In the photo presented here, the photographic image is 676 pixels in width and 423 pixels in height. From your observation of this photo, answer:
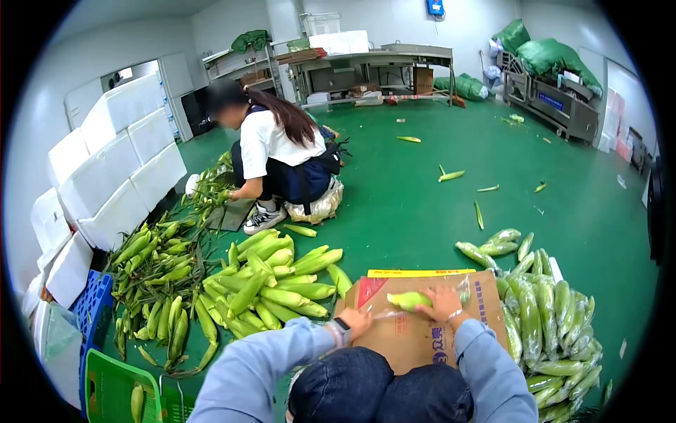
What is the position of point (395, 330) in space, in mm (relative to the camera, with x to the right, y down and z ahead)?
(156, 310, 490)

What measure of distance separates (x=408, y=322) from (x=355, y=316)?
0.168 m

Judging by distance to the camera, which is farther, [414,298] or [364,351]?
[414,298]

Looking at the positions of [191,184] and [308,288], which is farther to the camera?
[191,184]

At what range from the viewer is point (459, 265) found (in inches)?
31.14

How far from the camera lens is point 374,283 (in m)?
0.613

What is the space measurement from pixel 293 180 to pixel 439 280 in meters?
0.721

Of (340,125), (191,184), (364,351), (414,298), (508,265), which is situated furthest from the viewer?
(340,125)

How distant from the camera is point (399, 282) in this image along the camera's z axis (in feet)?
1.976

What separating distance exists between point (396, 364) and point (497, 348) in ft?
0.787

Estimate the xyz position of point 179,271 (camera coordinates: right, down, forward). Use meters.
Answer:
(-0.794, 0.304, 0.863)

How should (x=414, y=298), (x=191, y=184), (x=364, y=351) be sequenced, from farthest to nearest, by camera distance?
1. (x=191, y=184)
2. (x=414, y=298)
3. (x=364, y=351)

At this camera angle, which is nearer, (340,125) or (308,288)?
(308,288)

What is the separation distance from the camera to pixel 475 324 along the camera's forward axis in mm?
339

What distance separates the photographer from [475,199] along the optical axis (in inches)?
43.35

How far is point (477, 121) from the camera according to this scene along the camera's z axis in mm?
2180

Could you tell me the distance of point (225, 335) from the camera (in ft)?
2.324

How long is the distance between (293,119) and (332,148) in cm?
25.2

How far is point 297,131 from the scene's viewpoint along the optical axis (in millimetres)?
881

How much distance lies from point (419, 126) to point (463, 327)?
219.6 centimetres

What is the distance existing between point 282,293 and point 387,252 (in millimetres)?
483

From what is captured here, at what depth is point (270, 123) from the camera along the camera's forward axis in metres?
0.831

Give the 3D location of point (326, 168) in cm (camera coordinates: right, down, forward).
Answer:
(-4.5, -20.6, 102.1)
